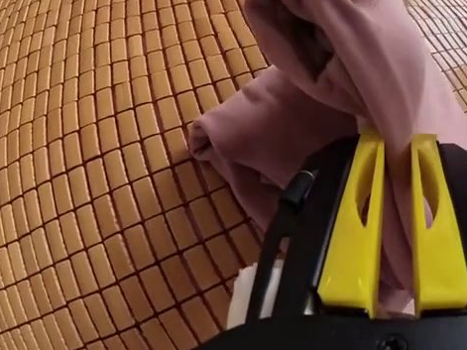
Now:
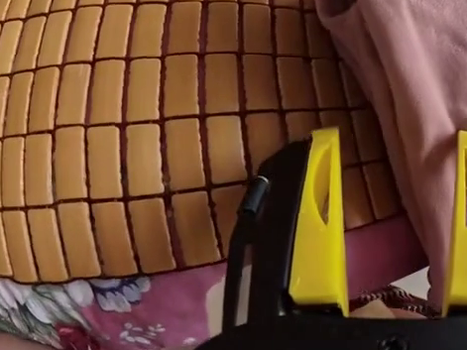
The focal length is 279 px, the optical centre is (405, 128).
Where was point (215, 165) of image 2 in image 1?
[154, 303]
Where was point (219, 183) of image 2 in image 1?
[160, 313]
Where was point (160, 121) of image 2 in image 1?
[116, 285]
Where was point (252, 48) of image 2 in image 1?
[146, 217]
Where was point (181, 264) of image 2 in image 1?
out of view
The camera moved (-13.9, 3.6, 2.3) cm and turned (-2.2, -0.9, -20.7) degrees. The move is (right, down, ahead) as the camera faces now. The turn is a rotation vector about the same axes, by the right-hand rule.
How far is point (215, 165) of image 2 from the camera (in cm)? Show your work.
Match in image 1: (154, 303)
Lens distortion: too large to triangulate
Depth by eye ≈ 12.8 cm
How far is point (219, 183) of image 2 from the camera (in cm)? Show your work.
Match in image 1: (160, 313)
Lens distortion: too large to triangulate
Depth by eye ≈ 12.6 cm
